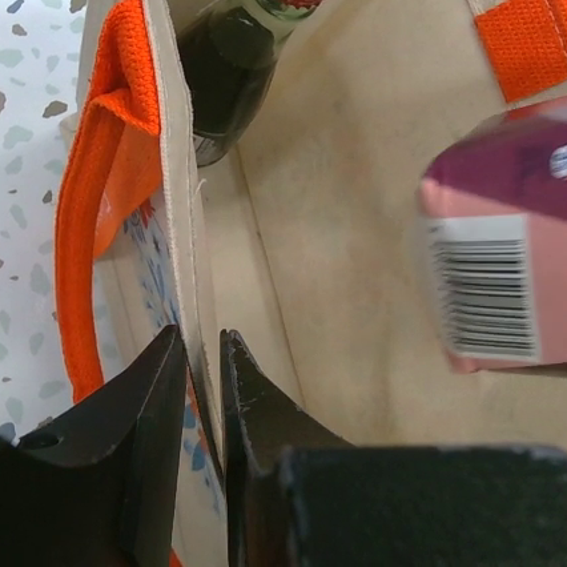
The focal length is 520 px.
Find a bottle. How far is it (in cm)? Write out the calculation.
Position in the image: (229, 48)
Edges: (200, 14), (276, 59)
Size in the image = sqrt((276 - 200)^2 + (59 - 14)^2) = 88 px
Actual size: about 3.5 cm
Depth = focal length * actual size / size in the image = 520 * 3.5 / 88 = 20.7 cm
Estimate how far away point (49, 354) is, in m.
0.350
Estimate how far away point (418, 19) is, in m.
0.231
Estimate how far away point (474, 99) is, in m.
0.224
